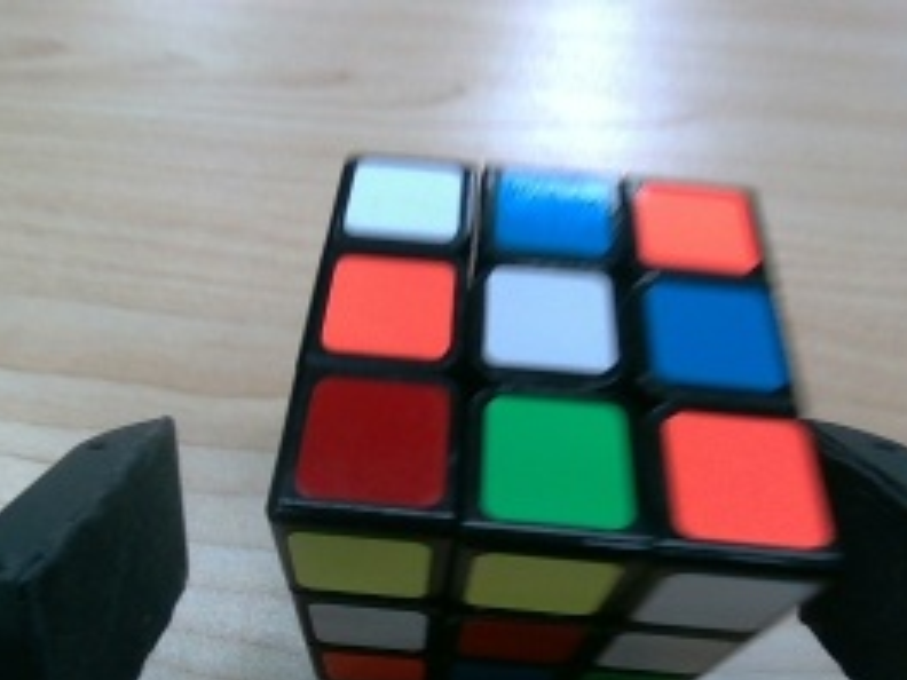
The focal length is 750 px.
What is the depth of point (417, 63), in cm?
21.7
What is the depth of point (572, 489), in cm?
6.6
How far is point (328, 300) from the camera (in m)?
0.077
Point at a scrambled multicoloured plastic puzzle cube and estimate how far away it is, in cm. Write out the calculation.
Location: (547, 503)
Endpoints: (289, 414), (813, 449)
Size in the image = √((813 − 289)² + (449 − 414)²) = 525 px
Actual size ≈ 4.9 cm
Depth = focal length × actual size ÷ size in the image = 750 × 4.9 ÷ 525 = 7.0 cm
